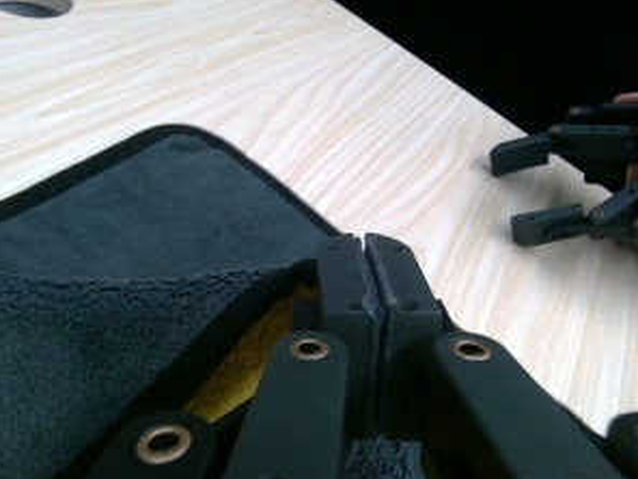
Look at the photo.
Input: Straight-line distance, the dark grey fleecy cloth near [132, 231] to the surface at [341, 357]? Roughly is fine.
Output: 16 centimeters
Input: What's the depth of the surface at [514, 318] in this frame? Roughly is fine.
Output: 26 centimeters
Input: What is the Euclidean distance between the surface at [102, 242] and the surface at [242, 171]? Roughly is fine.
Output: 8 centimeters
